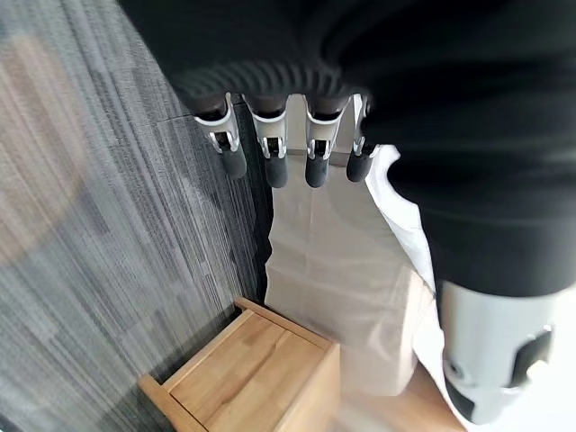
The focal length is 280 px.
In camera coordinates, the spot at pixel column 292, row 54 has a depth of 0.061 m.
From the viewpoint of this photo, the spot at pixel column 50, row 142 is 0.476 m away.
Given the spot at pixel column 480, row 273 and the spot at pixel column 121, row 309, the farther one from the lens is the spot at pixel column 121, row 309.
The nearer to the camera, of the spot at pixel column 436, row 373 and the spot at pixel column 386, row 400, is the spot at pixel column 436, row 373.
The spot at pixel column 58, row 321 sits 0.558 m from the camera.
